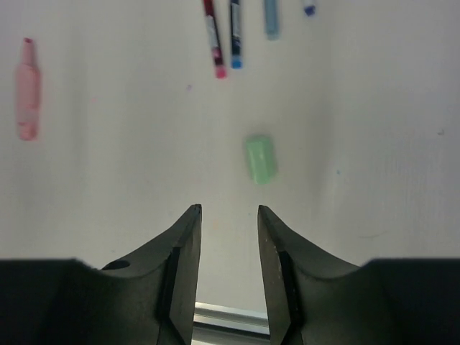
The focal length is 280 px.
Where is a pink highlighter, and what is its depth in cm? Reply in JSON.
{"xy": [27, 75], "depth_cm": 32.4}
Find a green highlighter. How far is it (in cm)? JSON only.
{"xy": [259, 146], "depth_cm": 26.2}
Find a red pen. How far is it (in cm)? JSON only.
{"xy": [211, 23], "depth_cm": 27.0}
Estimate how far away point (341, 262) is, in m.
0.075
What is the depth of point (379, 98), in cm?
24.7
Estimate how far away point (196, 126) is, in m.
0.290
